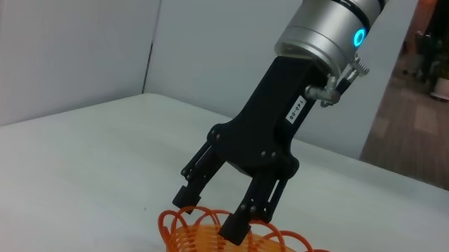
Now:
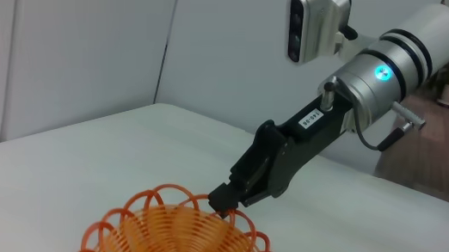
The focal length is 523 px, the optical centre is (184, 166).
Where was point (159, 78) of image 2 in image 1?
[147, 69]
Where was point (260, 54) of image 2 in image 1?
[246, 43]
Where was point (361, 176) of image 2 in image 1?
[347, 162]
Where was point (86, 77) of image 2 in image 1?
[72, 66]
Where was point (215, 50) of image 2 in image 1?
[202, 39]
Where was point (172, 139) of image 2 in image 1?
[158, 127]
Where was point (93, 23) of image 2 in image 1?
[77, 12]
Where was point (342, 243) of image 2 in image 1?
[324, 224]
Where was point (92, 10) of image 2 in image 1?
out of view
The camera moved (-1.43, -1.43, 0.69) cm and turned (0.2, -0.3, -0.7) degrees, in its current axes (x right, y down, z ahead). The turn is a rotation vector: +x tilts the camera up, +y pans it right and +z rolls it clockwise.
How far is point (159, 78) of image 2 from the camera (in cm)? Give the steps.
Same point in image 1: (147, 69)
Lens distortion: small
Without the rotation = (147, 69) rotated by (-0.2, 0.3, 0.7) degrees = (151, 70)
Disparity in x = 151 − 159 = -8 px, too small to triangulate
Depth ≈ 91.1 cm
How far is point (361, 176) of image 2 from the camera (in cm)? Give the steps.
Same point in image 1: (347, 162)
Lens distortion: small
Without the rotation = (347, 162) rotated by (-0.2, 0.3, 0.7) degrees = (350, 166)
Disparity in x = 350 − 361 = -11 px
Pixels from centre = 350 − 184 = 166 px
Depth = (focal length × move right − pixels from centre × move ahead) ÷ disparity = (523 × (-1.43) − 166 × 0.69) ÷ (-11) = (-747.89 − 114.54) ÷ (-11) = -862.43 ÷ (-11) = 78.4 cm
